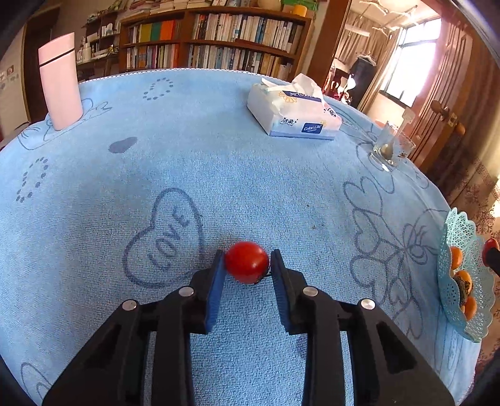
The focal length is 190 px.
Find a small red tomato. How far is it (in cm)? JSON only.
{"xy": [247, 262], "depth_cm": 10.9}
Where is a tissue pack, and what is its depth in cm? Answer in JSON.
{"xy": [293, 109], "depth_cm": 21.9}
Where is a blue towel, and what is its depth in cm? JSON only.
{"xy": [218, 162], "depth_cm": 18.2}
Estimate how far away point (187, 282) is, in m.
0.11
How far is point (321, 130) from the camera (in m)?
0.25
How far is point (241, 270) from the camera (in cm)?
10.8
